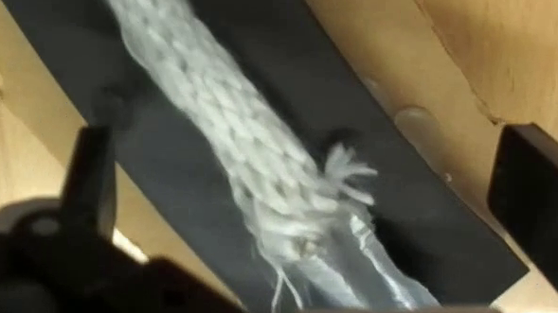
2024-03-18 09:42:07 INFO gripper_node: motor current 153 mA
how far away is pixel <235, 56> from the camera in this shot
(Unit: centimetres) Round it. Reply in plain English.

About 17 centimeters from the camera.

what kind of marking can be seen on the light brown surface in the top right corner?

it has wood-like grain with a thin dark line running across it.

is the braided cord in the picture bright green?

no, the braided cord is white.

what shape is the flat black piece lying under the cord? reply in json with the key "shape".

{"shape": "long rectangular strip"}

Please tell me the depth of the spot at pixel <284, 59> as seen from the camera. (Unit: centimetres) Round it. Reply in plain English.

I'd say 18 centimeters.

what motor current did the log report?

153 mA

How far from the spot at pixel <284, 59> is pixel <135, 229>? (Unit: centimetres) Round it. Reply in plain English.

That's roughly 8 centimeters.

